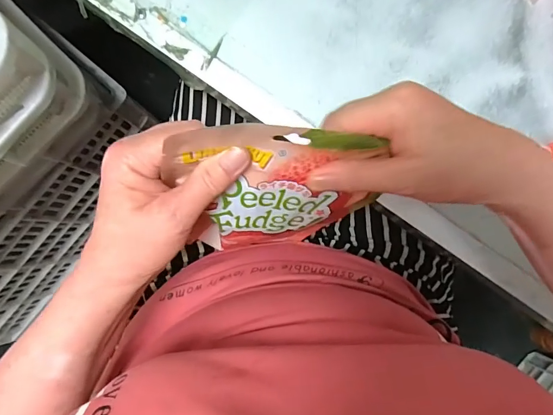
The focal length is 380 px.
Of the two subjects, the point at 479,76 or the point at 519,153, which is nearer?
the point at 519,153

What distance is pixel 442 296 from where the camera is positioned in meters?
0.45

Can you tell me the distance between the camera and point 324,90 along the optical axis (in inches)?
15.02

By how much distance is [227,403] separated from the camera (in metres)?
0.19

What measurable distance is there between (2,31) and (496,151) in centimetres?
40.6

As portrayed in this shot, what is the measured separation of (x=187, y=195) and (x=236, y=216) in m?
0.05

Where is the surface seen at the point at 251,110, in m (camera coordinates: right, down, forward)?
(-0.024, -0.096, 0.379)

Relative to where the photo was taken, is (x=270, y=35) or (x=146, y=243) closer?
(x=146, y=243)

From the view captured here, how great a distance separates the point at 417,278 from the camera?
16.88 inches

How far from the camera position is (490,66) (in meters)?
0.38

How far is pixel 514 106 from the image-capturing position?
383mm

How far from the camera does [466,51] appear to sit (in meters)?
0.38

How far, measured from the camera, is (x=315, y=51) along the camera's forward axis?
1.252 feet

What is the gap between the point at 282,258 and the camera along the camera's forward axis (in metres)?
0.36

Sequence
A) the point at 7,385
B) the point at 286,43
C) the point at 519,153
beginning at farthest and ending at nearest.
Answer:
the point at 286,43 > the point at 7,385 > the point at 519,153

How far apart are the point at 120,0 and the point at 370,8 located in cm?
24.7

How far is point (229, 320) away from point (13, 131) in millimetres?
310

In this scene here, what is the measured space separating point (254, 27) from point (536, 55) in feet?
0.93

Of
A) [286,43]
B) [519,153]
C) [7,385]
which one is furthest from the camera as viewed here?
[286,43]

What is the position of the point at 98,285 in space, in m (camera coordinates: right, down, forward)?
(-0.112, 0.049, 0.241)

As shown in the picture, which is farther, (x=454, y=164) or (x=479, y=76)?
(x=479, y=76)

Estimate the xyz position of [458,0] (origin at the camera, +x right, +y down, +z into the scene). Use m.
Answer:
(0.182, -0.207, 0.384)

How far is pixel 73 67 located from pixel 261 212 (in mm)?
351
